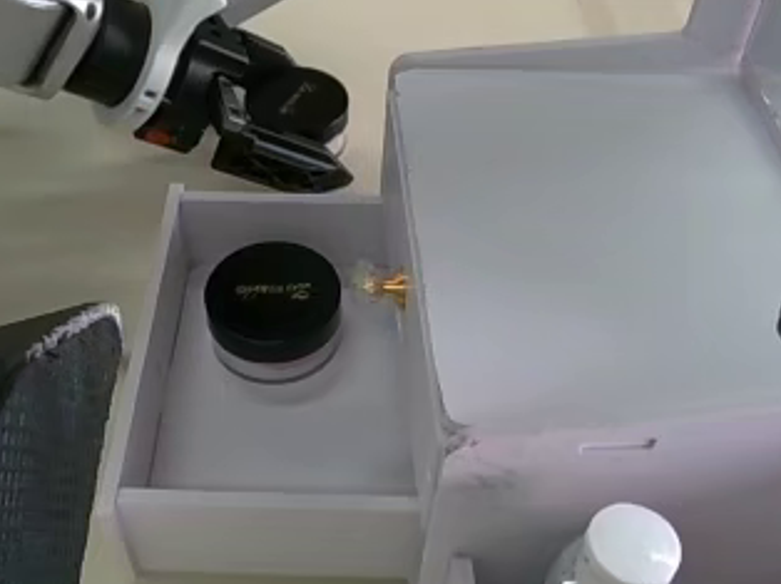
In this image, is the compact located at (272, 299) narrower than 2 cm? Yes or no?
No.
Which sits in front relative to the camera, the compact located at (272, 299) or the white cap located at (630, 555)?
The white cap.
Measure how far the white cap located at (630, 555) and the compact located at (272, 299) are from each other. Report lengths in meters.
0.175 m.
